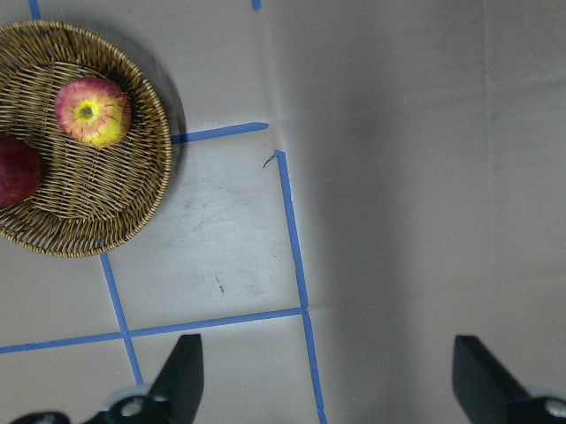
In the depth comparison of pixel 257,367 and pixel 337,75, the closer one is pixel 337,75.
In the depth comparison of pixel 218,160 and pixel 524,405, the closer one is pixel 524,405.
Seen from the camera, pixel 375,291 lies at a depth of fifty-one centimetres.
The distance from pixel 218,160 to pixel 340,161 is fourteen centimetres.
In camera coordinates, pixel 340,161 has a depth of forty-seven centimetres.
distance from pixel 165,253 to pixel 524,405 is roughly forty-five centimetres
